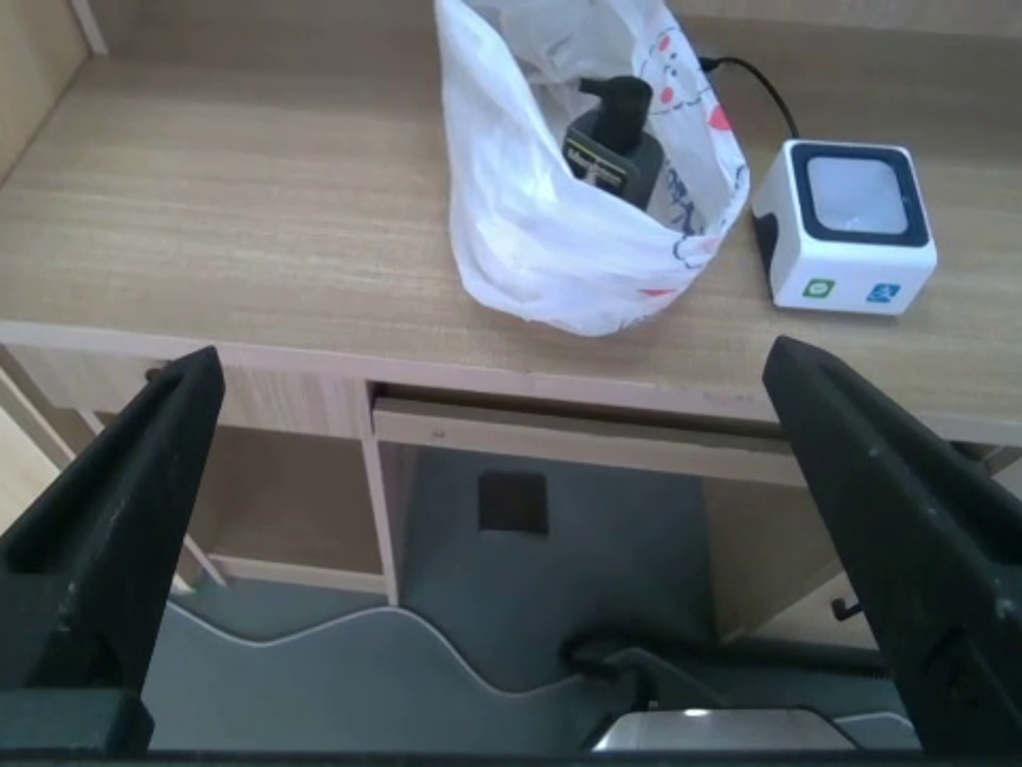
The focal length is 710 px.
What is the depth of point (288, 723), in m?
1.012
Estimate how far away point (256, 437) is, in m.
1.118
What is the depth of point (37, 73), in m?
0.607
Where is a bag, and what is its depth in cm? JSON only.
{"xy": [580, 263], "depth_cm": 43.9}
